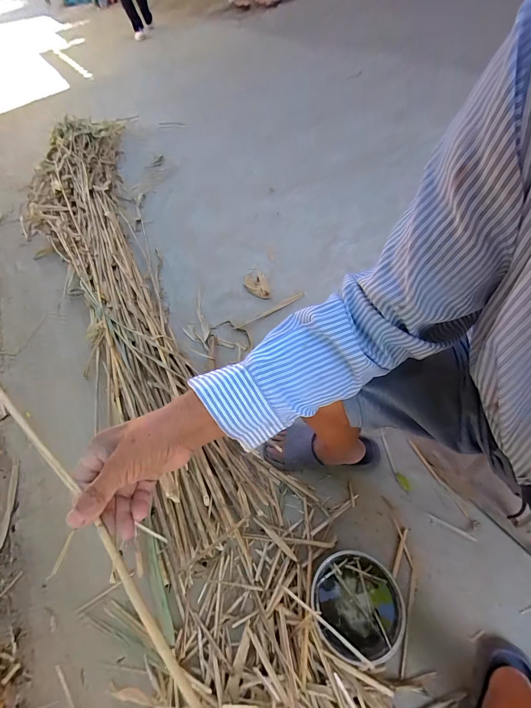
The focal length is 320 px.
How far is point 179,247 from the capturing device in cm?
141.1

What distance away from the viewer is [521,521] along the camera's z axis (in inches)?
25.52

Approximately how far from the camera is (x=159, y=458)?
30.1cm

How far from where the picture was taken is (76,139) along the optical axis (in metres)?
1.891

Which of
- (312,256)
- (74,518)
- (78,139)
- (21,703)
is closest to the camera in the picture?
(74,518)

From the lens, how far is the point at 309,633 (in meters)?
0.614

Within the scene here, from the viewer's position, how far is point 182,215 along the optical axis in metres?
1.625

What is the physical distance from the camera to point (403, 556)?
0.676m

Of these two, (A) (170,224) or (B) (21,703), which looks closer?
(B) (21,703)

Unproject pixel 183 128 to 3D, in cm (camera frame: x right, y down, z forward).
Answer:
(-56.0, -155.1, 221.5)

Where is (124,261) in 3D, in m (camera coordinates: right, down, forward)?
(-0.512, -0.335, 1.173)

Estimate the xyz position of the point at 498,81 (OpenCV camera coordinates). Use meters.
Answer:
(0.148, -0.173, 0.205)

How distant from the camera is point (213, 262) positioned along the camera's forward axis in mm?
1352

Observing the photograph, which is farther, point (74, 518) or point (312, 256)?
point (312, 256)

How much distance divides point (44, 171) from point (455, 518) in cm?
243.9

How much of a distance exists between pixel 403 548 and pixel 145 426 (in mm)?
657

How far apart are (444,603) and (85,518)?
2.300 ft

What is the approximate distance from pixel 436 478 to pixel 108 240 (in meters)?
1.334

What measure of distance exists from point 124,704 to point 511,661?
28.01 inches

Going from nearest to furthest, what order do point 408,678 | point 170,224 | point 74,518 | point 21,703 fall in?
point 74,518 < point 408,678 < point 21,703 < point 170,224

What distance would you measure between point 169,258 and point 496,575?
139.4 cm

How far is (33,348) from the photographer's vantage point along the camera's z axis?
1.210 meters

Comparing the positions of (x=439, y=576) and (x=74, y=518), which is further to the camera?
(x=439, y=576)
